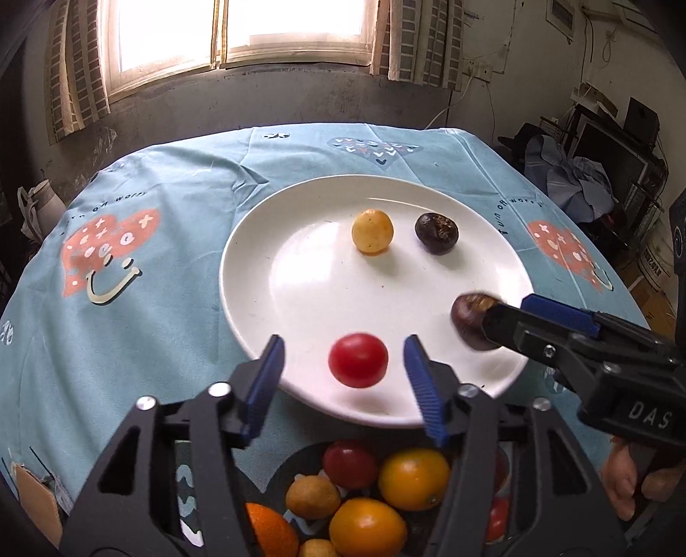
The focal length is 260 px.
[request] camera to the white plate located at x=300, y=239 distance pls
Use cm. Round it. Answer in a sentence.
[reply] The white plate located at x=300, y=239 sits about 24 centimeters away.
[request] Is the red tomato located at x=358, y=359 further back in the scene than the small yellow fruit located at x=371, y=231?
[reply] No.
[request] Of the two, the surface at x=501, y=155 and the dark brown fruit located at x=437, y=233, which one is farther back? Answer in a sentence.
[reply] My answer is the surface at x=501, y=155.
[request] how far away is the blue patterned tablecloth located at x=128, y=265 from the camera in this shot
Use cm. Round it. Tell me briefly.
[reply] 19 centimeters from the camera.
